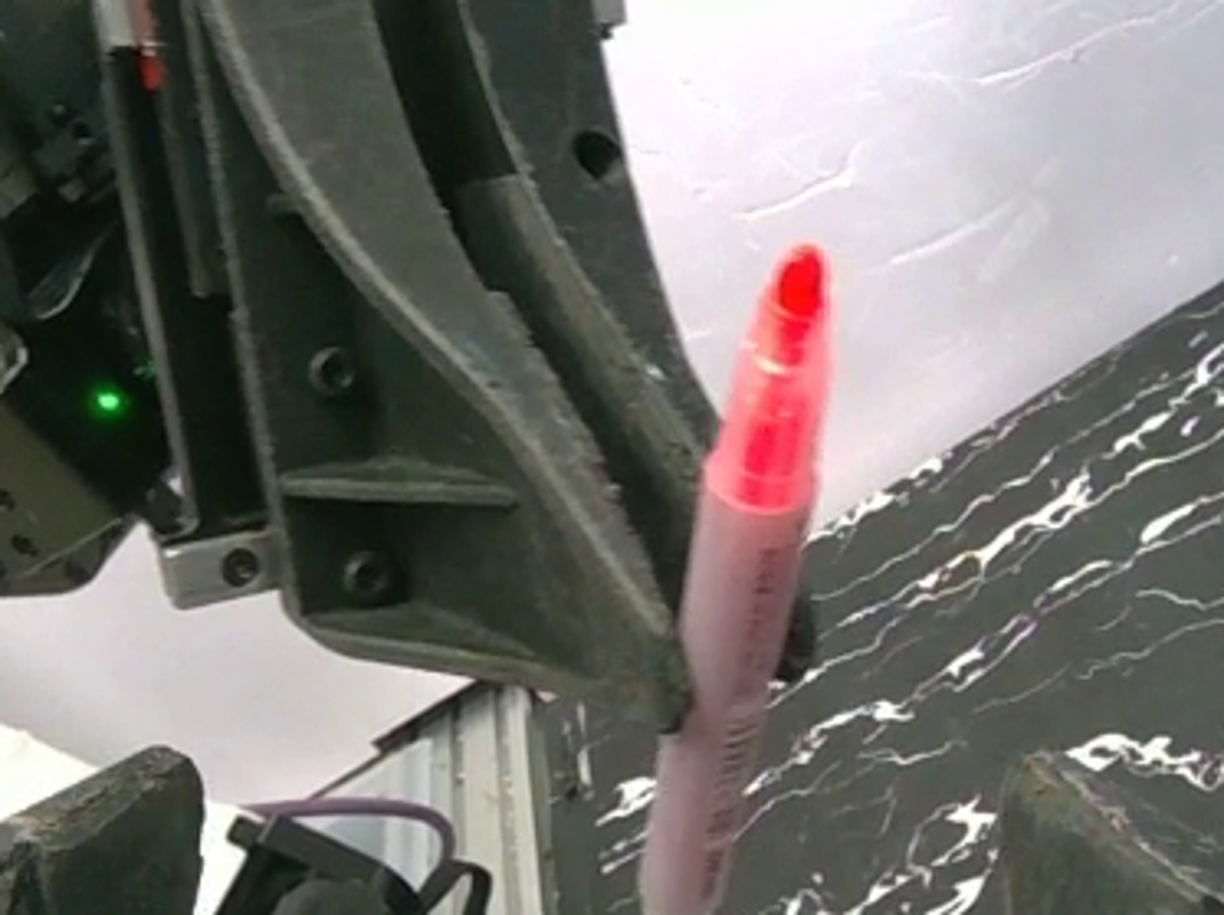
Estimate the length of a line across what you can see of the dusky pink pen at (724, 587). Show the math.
Real size ≈ 1.1 cm
Edge pixels: (687, 580), (793, 600)
Size in pixels = √((793 - 687)² + (600 - 580)²) = 108 px
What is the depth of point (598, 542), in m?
0.16
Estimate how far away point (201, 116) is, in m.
0.19
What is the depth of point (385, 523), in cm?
20.6
